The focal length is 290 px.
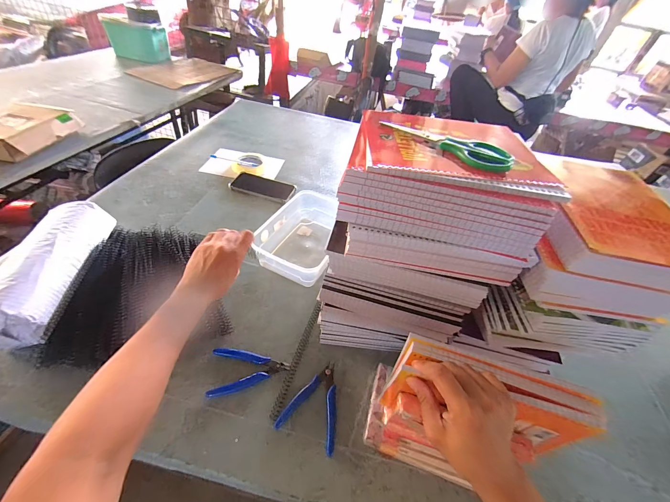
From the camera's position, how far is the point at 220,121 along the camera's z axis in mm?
1076

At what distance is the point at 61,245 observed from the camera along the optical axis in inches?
18.78

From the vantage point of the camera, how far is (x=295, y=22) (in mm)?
1837

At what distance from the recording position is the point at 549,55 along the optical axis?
1.45 m

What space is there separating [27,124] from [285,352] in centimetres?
130.0

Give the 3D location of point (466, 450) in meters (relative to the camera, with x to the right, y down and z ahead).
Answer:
(0.117, 0.177, 0.255)

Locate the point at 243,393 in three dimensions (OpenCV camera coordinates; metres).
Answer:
(-0.137, 0.215, 0.432)

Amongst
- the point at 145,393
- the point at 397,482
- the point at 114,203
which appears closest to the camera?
the point at 145,393

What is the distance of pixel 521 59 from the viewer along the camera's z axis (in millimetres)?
1531

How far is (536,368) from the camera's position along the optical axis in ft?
1.46

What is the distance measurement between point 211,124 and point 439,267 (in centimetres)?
102.9

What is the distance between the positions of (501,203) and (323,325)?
32.1cm

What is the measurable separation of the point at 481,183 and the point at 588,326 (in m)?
0.23

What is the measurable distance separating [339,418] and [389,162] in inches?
14.46

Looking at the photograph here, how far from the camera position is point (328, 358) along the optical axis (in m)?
0.48

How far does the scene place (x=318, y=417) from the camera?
1.376 ft

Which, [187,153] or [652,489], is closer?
[652,489]

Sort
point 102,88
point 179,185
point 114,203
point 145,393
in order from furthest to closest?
1. point 102,88
2. point 179,185
3. point 114,203
4. point 145,393

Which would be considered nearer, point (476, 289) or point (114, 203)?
point (476, 289)

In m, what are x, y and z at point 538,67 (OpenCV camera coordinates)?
(1.075, -0.969, 1.516)

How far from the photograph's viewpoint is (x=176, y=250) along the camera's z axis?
1.728 feet

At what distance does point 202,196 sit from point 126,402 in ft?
1.96

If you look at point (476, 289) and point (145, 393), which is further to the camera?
point (476, 289)
